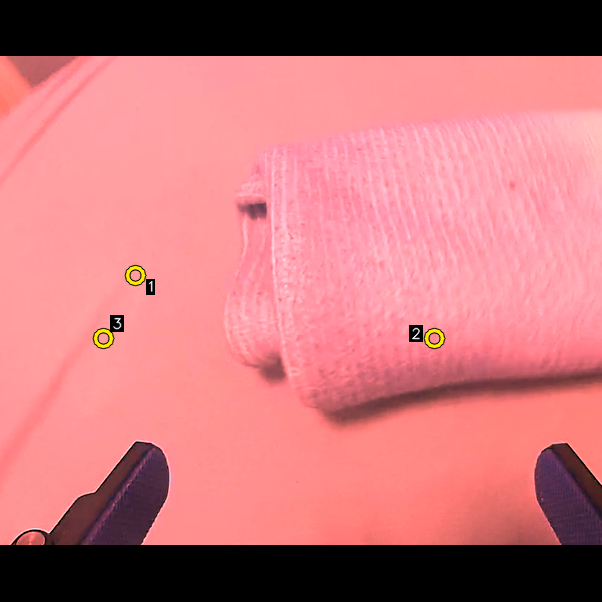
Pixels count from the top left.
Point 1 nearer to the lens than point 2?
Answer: no
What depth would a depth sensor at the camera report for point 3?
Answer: approx. 33.7 cm
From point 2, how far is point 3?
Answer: approx. 26.2 cm
